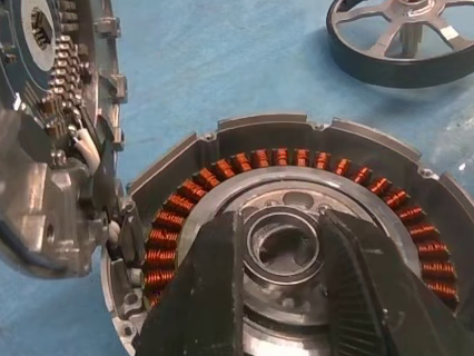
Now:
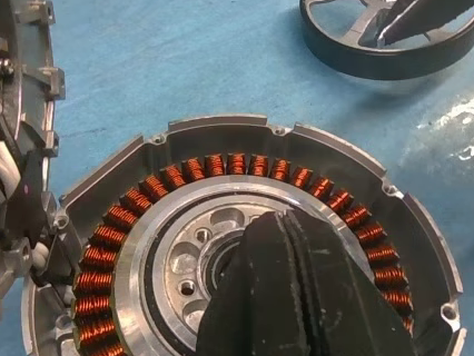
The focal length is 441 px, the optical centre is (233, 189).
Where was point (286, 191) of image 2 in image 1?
[329, 178]
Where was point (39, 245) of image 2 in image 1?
[113, 223]
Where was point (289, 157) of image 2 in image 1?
[329, 150]
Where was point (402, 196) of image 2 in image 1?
[438, 177]
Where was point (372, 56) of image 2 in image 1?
[398, 65]
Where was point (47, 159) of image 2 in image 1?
[115, 153]
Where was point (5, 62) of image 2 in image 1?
[85, 65]
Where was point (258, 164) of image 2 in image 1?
[301, 156]
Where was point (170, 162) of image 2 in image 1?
[220, 158]
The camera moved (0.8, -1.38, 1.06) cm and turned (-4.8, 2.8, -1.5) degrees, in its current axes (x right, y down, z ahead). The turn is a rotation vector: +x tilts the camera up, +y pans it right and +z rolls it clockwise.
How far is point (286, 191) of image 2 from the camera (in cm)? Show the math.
Same point in image 1: (329, 178)
Lens distortion: small
Without the rotation = (329, 178) rotated by (4.8, -2.8, 1.5) degrees = (308, 143)
Parallax in y = 143 - 191 = -48 px
Pixels from centre = 143 - 189 = -46 px
Depth = (focal length * move down - pixels from centre * move ahead) / parallax = (441 * (-1.38) - (-46) * 1.06) / (-48) = (-608.58 - (-48.76)) / (-48) = -559.82 / (-48) = 11.7 cm
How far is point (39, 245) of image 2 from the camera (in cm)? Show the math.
Same point in image 1: (113, 223)
Lens distortion: small
Without the rotation = (113, 223) rotated by (4.8, -2.8, 1.5) degrees = (89, 183)
Parallax in y = 183 - 245 = -62 px
Pixels from centre = 183 - 189 = -6 px
Depth = (focal length * move down - pixels from centre * move ahead) / parallax = (441 * (-1.38) - (-6) * 1.06) / (-62) = (-608.58 - (-6.36)) / (-62) = -602.22 / (-62) = 9.7 cm
